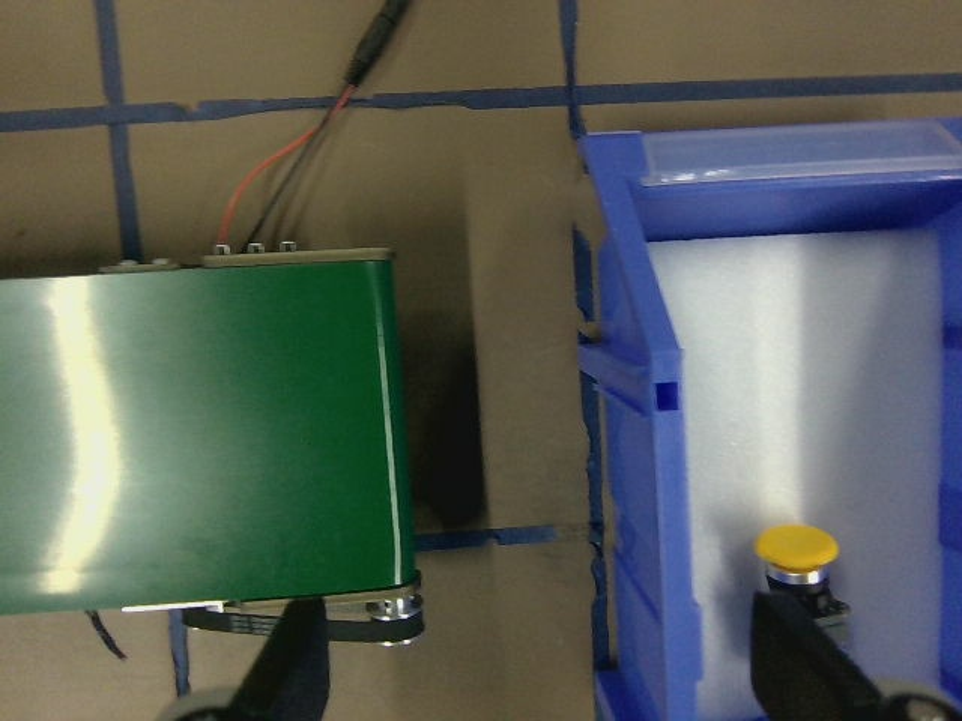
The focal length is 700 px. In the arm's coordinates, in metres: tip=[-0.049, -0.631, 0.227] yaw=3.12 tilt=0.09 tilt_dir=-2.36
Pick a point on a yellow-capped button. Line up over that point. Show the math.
Yellow-capped button: at (800, 549)
Spot straight below the gripper: (482, 445)
Error right in the image: about 0.155 m
Error up in the image: about -0.050 m
Image right, in the arm's axes = (cos(yaw), sin(yaw)) = (cos(3.12), sin(3.12)) = (-1.000, 0.022)
Image up, in the arm's axes = (-sin(yaw), cos(yaw)) = (-0.022, -1.000)
Move = error right * image right + error up * image up = 0.155 * (-1.000, 0.022) + (-0.050) * (-0.022, -1.000) = (-0.154, 0.053) m
Goal = tip + move = (-0.049, -0.631) + (-0.154, 0.053) = (-0.203, -0.578) m
Distance to move = sqrt((-0.154)^2 + 0.053^2) = 0.163 m
Already lined up (within 0.02 m)? 0.163 >= 0.02, so no
